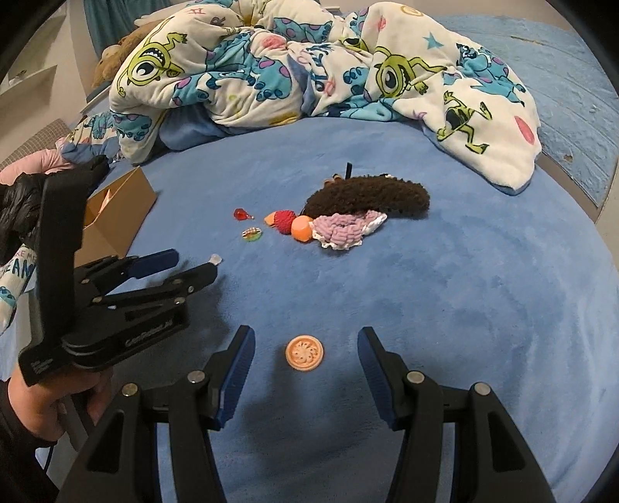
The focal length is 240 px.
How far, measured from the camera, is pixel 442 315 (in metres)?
0.15

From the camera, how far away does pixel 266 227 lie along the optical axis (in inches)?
9.96

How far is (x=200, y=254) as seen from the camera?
0.808 feet

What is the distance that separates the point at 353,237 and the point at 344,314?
6.8 cm

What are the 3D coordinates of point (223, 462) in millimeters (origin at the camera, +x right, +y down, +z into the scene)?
(-54, 129, 111)

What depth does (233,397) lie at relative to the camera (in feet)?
0.25

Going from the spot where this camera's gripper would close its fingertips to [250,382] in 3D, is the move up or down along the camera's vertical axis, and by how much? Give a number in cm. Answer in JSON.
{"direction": "down", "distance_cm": 4.3}

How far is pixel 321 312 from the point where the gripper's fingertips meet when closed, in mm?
48

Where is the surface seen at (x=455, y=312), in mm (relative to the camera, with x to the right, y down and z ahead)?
(112, 33, 149)

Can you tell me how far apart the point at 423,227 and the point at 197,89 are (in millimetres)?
576

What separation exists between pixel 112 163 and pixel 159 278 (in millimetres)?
1234

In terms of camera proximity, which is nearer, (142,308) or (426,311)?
(142,308)

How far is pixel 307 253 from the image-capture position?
217 millimetres

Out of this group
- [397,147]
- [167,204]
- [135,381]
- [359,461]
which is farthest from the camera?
[167,204]

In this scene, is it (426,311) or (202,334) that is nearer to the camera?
(426,311)

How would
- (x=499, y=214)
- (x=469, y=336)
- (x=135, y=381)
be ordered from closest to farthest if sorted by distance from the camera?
(x=469, y=336) < (x=135, y=381) < (x=499, y=214)

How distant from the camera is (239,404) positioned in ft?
0.45

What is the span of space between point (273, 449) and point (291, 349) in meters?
0.07

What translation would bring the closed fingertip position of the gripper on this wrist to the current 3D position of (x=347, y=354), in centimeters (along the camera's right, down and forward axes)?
(2.8, 2.2, 2.0)

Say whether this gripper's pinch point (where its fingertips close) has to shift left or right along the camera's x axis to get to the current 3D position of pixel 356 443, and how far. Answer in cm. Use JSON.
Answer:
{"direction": "right", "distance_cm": 2.9}

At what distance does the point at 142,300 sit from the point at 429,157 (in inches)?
15.17

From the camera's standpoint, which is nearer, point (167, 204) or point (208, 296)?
point (208, 296)

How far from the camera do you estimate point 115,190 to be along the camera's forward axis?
35.7 cm

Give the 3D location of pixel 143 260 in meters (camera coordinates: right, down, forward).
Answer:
(-0.149, -0.006, 0.184)

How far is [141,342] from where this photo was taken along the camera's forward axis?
10.5cm

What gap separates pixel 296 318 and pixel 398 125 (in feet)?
1.45

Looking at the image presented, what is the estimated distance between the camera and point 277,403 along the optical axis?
136 mm
